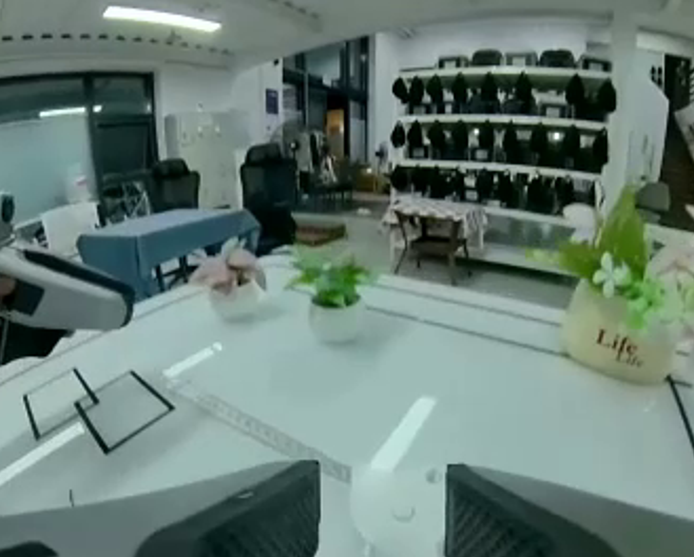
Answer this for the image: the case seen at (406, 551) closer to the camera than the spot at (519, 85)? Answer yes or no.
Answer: Yes.
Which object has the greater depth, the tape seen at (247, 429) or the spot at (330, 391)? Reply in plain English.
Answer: Probably the spot at (330, 391).
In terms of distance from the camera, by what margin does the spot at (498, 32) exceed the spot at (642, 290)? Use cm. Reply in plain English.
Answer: It's 448.0 cm farther away.
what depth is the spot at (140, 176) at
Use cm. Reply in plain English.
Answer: Approximately 430.8 cm.
